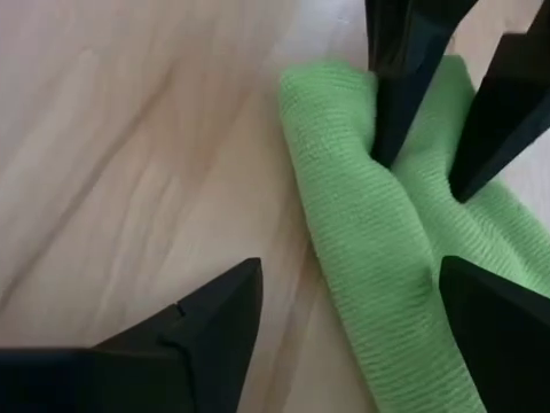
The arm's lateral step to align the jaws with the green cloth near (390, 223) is 1.3 cm right.
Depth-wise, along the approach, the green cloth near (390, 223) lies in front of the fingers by 1.2 cm.
